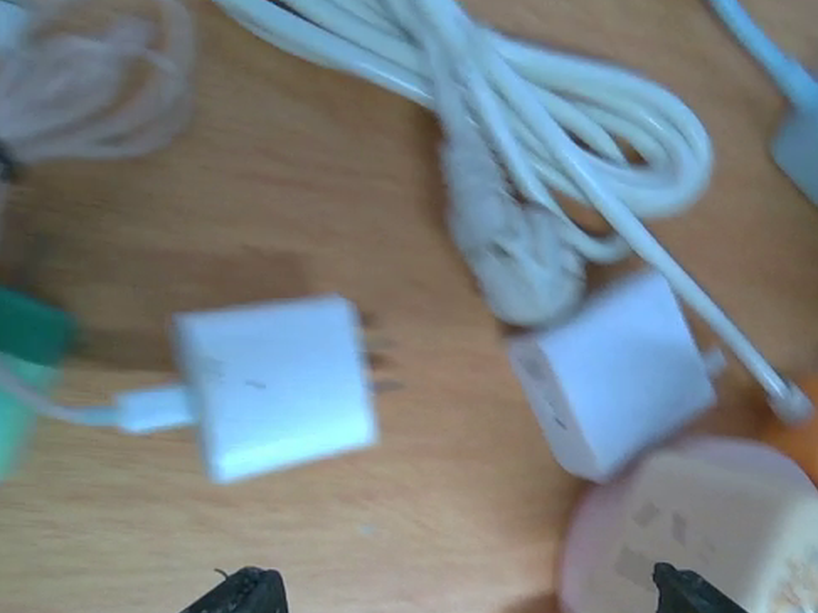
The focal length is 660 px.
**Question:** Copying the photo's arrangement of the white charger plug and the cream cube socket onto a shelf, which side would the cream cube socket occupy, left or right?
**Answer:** right

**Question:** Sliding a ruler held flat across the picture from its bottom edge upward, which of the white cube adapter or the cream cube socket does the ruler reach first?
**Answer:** the cream cube socket

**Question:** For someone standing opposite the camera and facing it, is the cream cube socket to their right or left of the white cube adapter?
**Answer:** left

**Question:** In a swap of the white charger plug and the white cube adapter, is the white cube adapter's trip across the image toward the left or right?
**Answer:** left

